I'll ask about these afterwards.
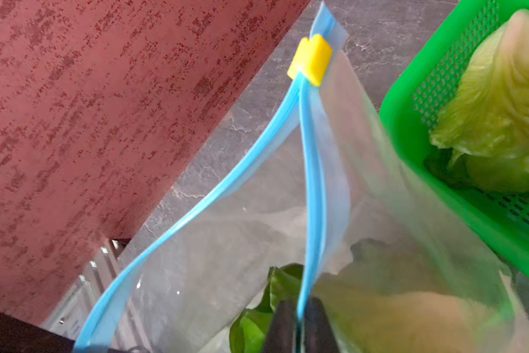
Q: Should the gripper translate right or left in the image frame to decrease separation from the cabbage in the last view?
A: Right
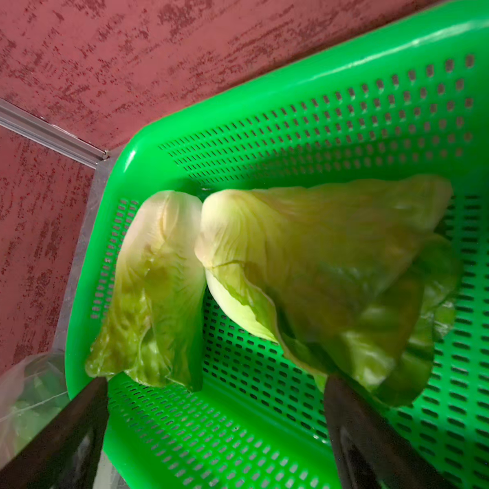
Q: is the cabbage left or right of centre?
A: Left
